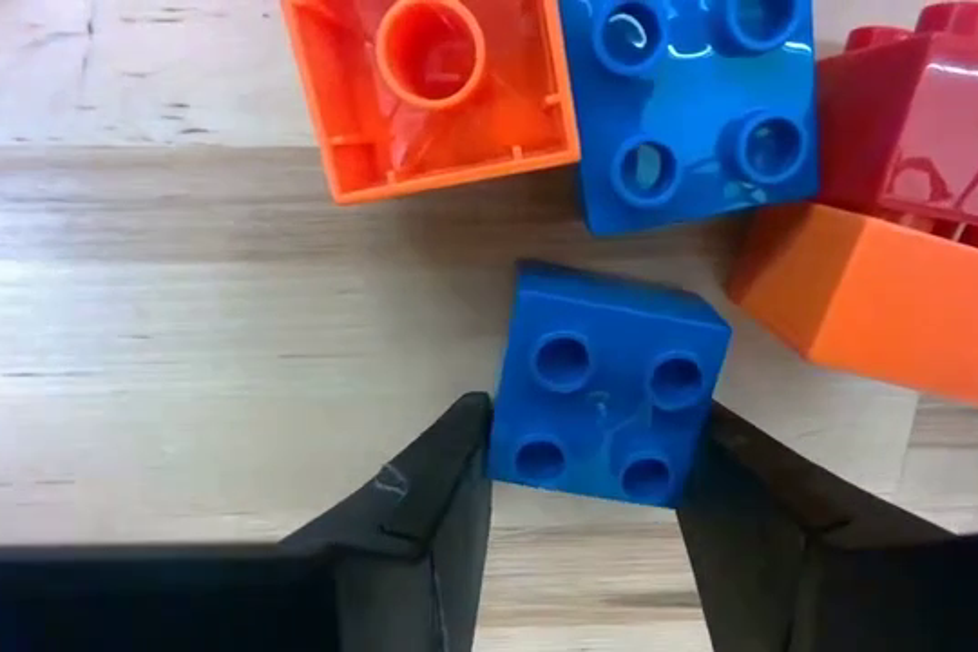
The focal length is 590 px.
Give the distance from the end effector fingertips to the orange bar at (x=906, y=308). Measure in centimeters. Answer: approx 5.5 cm
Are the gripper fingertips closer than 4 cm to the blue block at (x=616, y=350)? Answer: Yes
